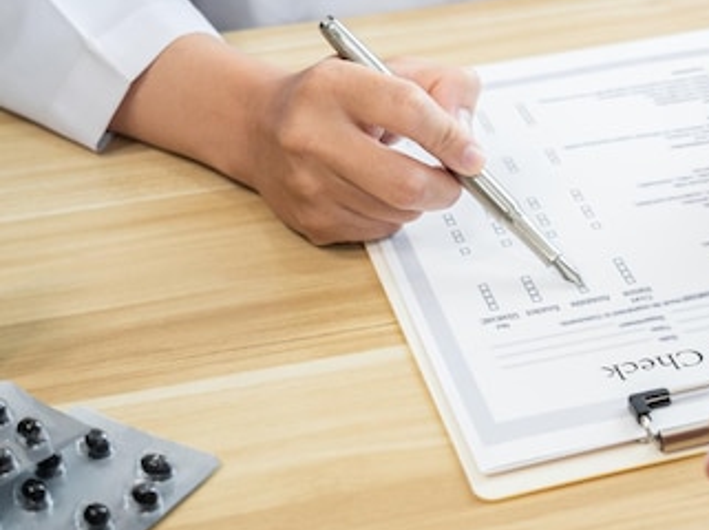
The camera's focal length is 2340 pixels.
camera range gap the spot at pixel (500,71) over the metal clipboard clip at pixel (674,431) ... 0.257 m
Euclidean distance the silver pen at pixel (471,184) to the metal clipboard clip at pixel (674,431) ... 0.168 m
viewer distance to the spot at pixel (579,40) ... 1.207 m
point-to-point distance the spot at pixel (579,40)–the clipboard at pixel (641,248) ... 0.212 m
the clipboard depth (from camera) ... 1.027 m
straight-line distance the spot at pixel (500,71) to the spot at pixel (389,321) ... 0.218 m
